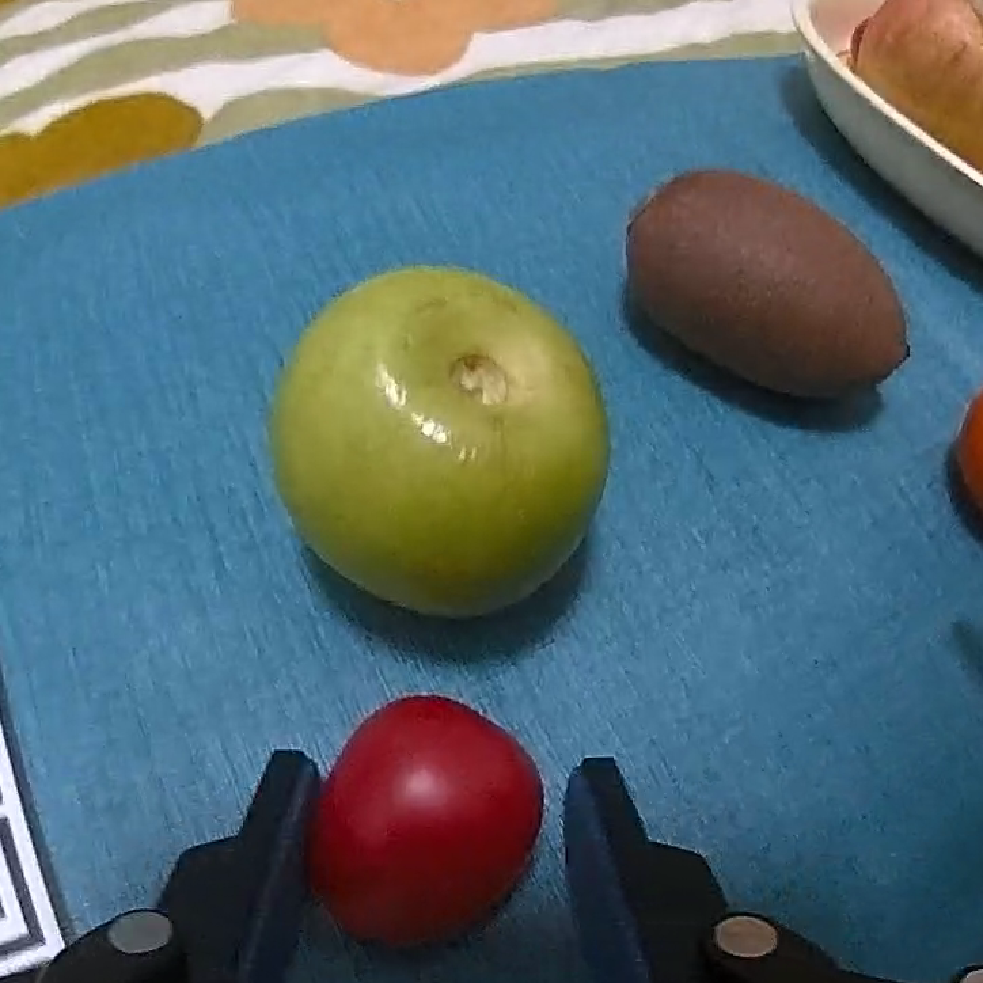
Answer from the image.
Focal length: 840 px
Which vertical edge of the frame is the closest one to the teal cloth @ (790,766), left or right?
Right.

If a depth map placed the small red fruit @ (422,816) at the distance where the brown kiwi really is, would the mapped distance for the small red fruit @ (422,816) be too high or too low?
Too high.

If the arm must approach the small red fruit @ (422,816) from the side without crossing over the brown kiwi in the image, should it come from the right or left?
Left.

Which way would you flick the brown kiwi, left or right from the camera's view, to widen its gap to the small red fruit @ (422,816)?
Right.

